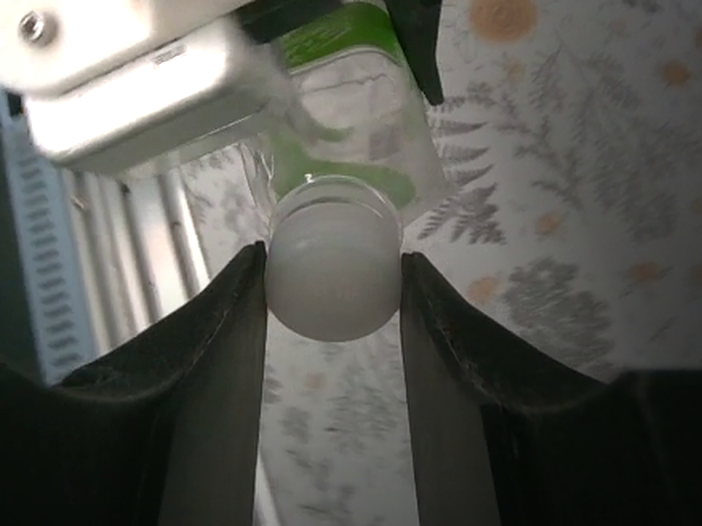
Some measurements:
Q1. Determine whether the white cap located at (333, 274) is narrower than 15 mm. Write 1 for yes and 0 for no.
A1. 0

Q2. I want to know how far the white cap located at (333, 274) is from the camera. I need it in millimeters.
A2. about 137 mm

